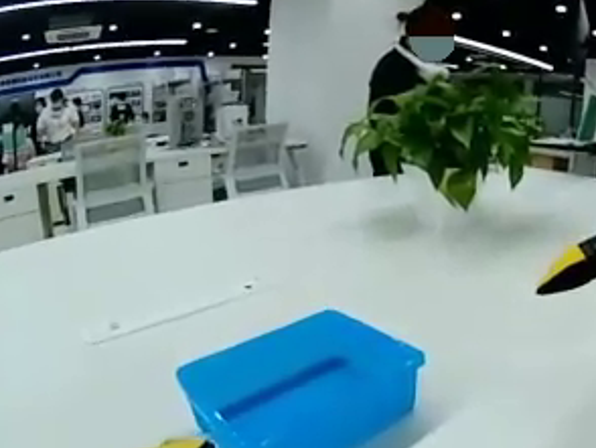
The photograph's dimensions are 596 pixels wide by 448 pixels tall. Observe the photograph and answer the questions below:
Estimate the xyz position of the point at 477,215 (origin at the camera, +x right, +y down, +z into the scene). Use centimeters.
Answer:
(41.1, -2.2, 92.7)

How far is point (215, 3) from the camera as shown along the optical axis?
16.033 ft

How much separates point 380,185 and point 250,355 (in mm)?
1053

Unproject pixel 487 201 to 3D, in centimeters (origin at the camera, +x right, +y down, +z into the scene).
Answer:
(50.7, -6.5, 107.3)

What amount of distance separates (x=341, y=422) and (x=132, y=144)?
8.103ft

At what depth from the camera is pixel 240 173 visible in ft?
9.932

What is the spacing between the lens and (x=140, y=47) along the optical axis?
562.5 centimetres

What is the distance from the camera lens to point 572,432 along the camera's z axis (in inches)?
9.98

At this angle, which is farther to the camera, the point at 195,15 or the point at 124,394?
the point at 195,15

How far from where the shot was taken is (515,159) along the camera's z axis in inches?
28.85

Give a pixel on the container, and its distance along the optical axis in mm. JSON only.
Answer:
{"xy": [299, 396], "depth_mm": 351}

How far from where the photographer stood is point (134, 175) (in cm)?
246.6

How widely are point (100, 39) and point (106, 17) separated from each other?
0.335 meters

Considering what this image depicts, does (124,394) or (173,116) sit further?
(173,116)

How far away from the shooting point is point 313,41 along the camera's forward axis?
3.419 metres

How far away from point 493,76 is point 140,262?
2.496 feet

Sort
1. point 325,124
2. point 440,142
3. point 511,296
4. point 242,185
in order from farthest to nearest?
point 325,124 > point 242,185 > point 440,142 > point 511,296

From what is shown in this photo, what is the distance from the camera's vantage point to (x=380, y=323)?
47.6cm
